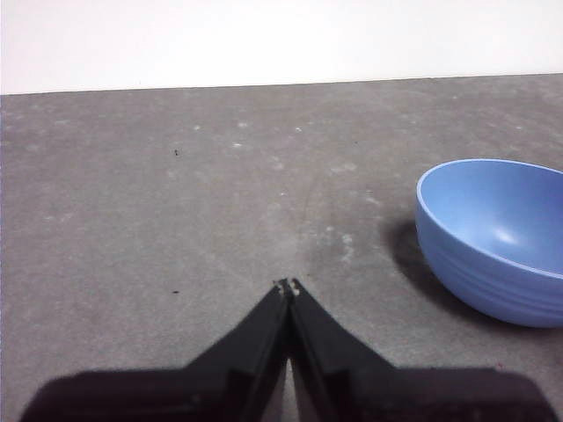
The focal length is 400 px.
Report the depth value at the spot at pixel (384,287). Use cm. Round it. Say it as you would aloud.
Answer:
Thirty-one centimetres.
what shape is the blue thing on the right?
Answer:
round and hollow, like a bowl
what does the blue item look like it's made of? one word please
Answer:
plastic
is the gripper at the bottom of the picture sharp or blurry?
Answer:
mostly blurry
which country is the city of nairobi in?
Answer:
kenya
Is the spot at pixel (32,122) further away from the camera than the dark grey table at (177,194)? True or false?
Answer:
True.
Would you say the spot at pixel (473,262) is behind the spot at pixel (386,294), depth-wise, from the camera's view? True or false?
Answer:
False.
What's the distance from my viewpoint to the spot at pixel (282,40)? Use cm. Round it. Say it as you would aloud.
Answer:
Seventy-four centimetres.
